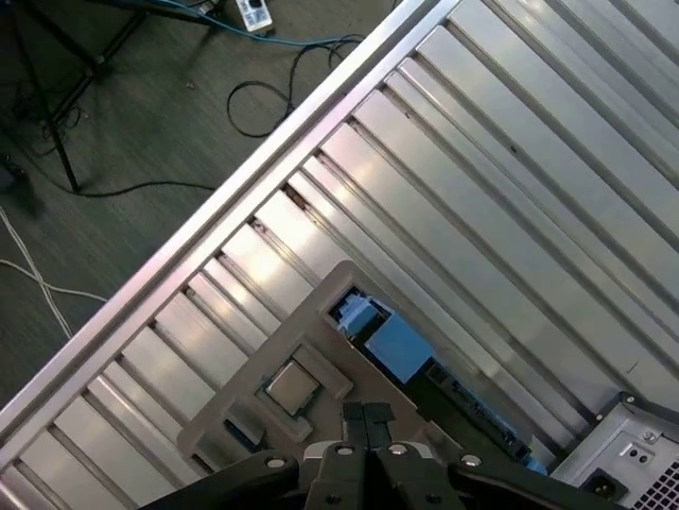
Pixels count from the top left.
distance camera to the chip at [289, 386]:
33 cm
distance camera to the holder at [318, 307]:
34 cm
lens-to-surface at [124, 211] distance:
119 cm
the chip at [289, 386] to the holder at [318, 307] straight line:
7 cm
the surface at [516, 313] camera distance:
36 cm
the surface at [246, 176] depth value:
36 cm
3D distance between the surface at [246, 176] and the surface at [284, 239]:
6 cm
